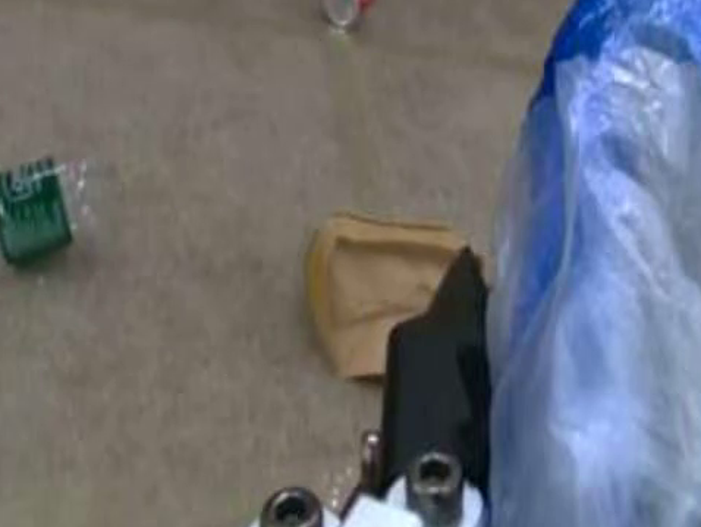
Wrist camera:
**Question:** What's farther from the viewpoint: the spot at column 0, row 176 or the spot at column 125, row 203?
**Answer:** The spot at column 125, row 203

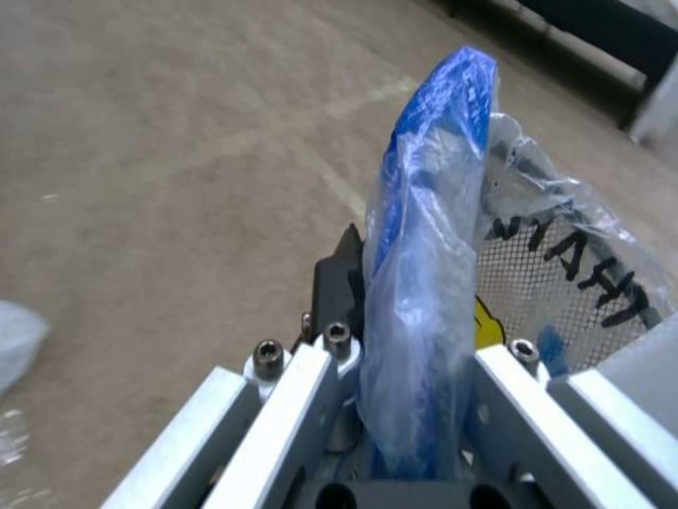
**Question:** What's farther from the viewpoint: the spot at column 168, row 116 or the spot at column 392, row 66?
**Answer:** The spot at column 392, row 66

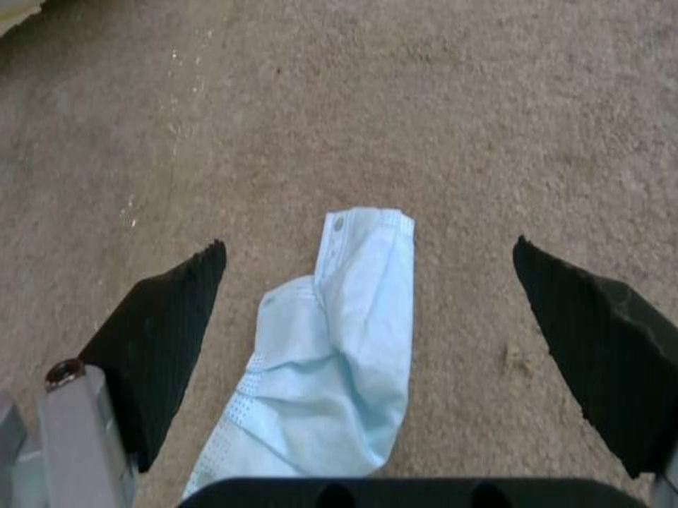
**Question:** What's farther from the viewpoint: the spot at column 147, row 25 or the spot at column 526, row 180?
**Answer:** The spot at column 147, row 25

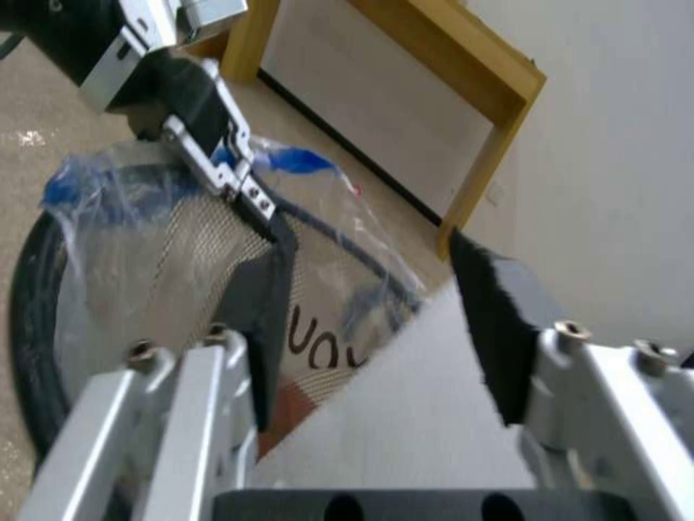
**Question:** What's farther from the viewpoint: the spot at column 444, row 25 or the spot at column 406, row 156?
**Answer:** The spot at column 406, row 156

